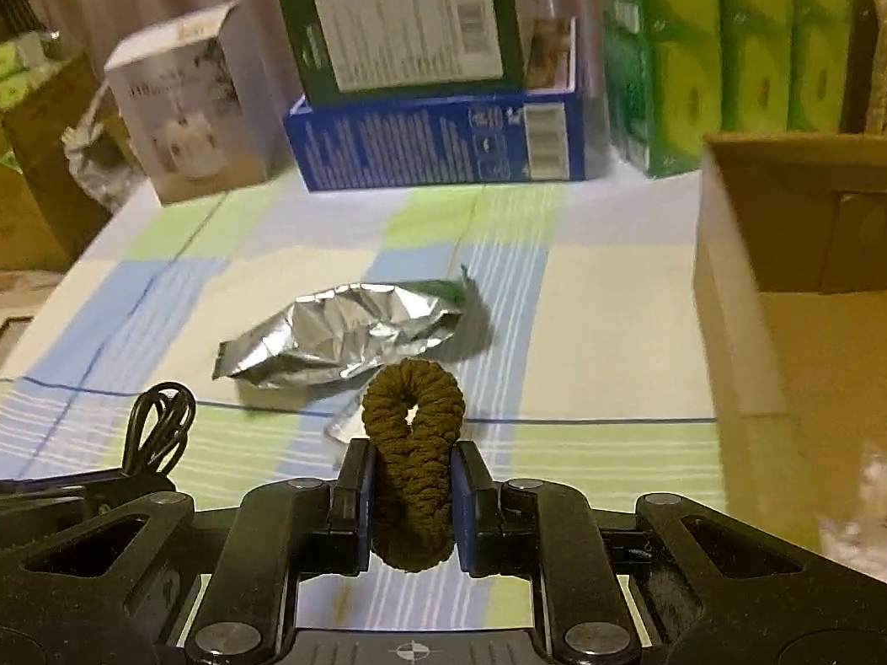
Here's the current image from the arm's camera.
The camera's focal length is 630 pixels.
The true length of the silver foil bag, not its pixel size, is 17.7 cm.
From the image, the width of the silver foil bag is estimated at 6.2 cm.
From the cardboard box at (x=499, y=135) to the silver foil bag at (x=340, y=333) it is 24.0 cm.
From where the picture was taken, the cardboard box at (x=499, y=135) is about 54.2 cm away.
